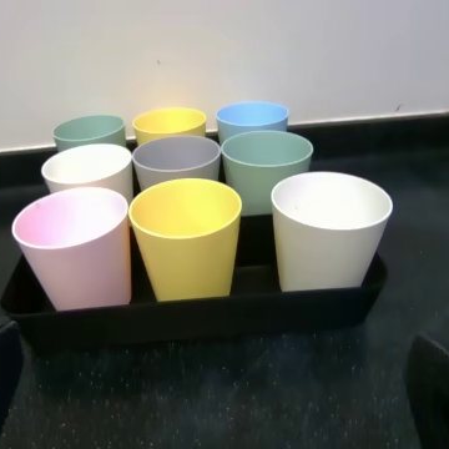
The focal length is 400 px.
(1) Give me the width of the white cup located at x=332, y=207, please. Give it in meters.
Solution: ~0.074 m
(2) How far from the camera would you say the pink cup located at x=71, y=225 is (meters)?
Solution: ~0.320 m
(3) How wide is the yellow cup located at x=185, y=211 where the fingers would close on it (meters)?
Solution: ~0.069 m
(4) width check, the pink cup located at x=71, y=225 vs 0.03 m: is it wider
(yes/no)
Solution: yes
